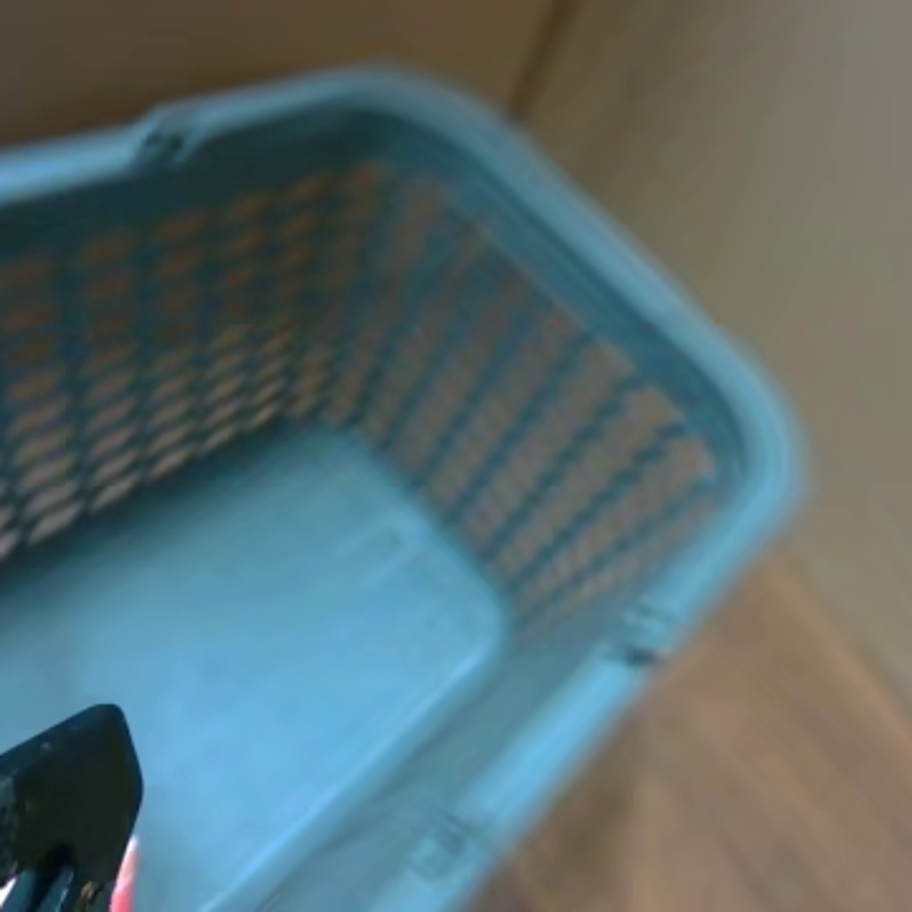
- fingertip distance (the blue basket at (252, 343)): 44.0 centimetres
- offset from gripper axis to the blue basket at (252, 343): 17.8 centimetres left and 8.0 centimetres down
